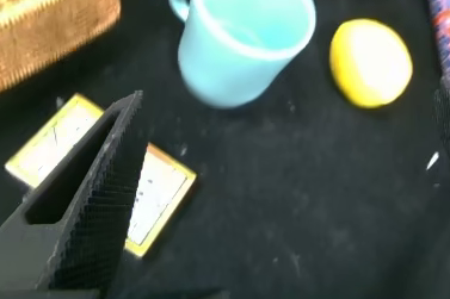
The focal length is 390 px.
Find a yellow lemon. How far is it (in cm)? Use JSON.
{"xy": [371, 66], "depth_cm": 32.2}
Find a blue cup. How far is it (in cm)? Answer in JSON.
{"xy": [247, 16], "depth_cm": 29.3}
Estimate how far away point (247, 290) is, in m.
0.26
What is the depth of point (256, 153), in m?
0.30
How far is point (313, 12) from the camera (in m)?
0.25
